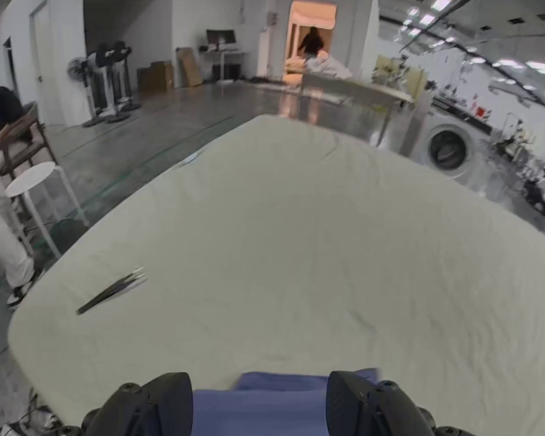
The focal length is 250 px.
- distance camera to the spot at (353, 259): 43 cm.
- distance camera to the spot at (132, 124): 272 cm.
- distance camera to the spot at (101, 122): 291 cm.
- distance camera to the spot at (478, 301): 39 cm.
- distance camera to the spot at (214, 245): 41 cm.
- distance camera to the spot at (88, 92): 268 cm.
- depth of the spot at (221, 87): 478 cm.
